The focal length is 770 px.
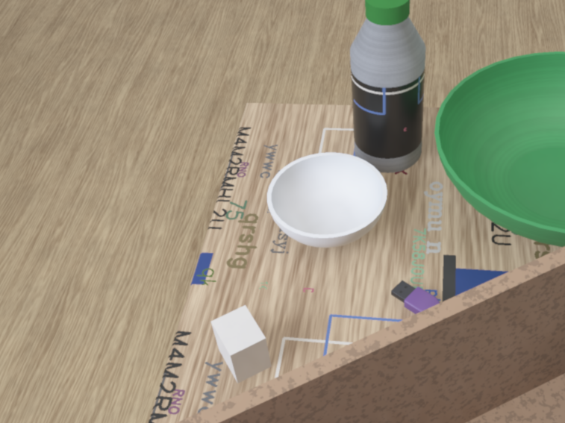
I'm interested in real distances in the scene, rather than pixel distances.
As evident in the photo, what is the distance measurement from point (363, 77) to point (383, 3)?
2.16 inches

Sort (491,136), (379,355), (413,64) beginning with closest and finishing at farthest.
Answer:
(379,355), (413,64), (491,136)

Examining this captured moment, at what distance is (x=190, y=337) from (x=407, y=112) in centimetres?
22.2

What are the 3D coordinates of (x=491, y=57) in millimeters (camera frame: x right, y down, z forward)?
(471, -346, 1729)

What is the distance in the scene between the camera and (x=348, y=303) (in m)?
0.514

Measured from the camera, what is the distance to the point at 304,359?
1.600ft

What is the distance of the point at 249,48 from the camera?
1.850m

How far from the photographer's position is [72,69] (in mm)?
1868

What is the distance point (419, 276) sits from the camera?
20.61 inches

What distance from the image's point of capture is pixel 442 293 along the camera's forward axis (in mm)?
512

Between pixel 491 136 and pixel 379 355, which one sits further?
pixel 491 136

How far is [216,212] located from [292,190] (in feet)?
0.201

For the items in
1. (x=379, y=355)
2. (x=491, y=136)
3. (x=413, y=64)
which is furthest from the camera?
(x=491, y=136)

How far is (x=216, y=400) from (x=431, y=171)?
9.62 inches

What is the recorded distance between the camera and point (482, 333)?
14.96 inches

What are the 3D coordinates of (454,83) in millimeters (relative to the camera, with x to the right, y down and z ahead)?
(376, -281, 1681)

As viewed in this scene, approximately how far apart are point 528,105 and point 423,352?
1.011 feet

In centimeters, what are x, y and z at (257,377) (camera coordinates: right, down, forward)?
(-1.5, 10.4, 48.2)

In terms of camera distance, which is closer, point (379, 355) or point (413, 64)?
point (379, 355)

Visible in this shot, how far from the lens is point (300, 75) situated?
1756 millimetres

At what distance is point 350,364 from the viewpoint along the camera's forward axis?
345mm

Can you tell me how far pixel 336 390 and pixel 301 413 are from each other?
0.020 meters
